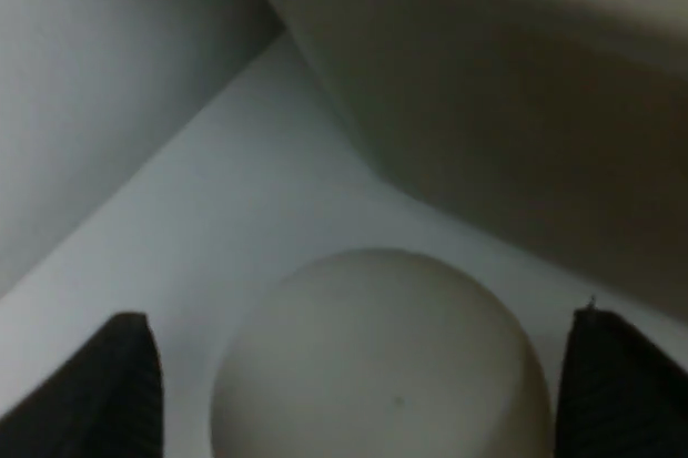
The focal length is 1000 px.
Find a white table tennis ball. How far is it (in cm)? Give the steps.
Pixel: (383, 416)
Edges: (215, 385), (546, 385)
Size in the image = 546 - 215 = 331 px
Actual size: about 3.9 cm
Distance = focal length * actual size / size in the image = 1000 * 3.9 / 331 = 11.8 cm
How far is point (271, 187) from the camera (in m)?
0.180
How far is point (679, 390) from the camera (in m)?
0.094
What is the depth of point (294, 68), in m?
0.199
